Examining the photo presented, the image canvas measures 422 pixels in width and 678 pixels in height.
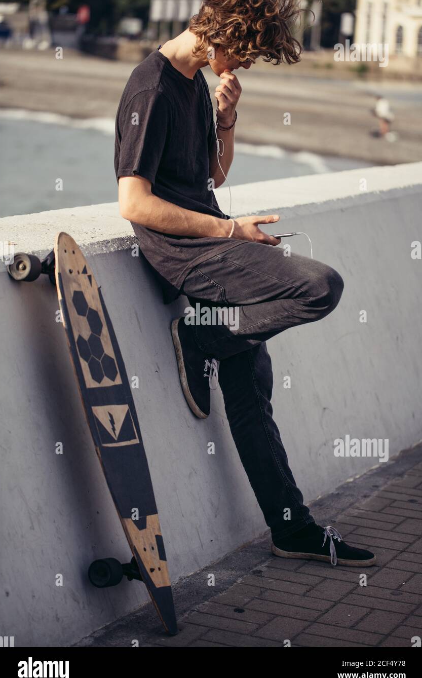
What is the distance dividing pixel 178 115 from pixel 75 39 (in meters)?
72.8

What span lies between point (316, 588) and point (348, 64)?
2503 inches

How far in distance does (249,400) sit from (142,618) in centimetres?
95

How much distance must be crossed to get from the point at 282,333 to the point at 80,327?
1529 millimetres

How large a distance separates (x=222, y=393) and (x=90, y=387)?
976 mm

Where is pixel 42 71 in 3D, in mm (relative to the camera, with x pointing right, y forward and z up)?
(-9398, 54249, 14888)

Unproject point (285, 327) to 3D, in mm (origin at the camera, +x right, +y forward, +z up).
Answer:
(278, 3603, 42)

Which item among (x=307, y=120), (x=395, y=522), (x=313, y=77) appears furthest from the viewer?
(x=313, y=77)

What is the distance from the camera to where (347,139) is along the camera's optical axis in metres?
39.0

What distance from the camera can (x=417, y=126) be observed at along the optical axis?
1662 inches

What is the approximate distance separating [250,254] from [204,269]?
0.18 meters

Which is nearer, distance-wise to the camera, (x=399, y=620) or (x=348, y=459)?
(x=399, y=620)

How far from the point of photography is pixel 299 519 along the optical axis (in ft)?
12.8

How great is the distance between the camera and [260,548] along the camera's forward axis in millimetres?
4053

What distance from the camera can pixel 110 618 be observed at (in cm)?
330

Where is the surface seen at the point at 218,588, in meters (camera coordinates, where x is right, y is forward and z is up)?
(0.03, 3.65, -0.93)

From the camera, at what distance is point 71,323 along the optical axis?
3131 mm

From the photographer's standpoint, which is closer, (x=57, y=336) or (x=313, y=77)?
(x=57, y=336)

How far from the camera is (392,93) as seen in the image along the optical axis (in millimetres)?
55389

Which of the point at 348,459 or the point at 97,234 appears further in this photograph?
the point at 348,459

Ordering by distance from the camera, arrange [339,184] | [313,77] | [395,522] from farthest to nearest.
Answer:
[313,77], [339,184], [395,522]

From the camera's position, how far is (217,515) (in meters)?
3.91

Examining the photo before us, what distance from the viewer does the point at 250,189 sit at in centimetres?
563
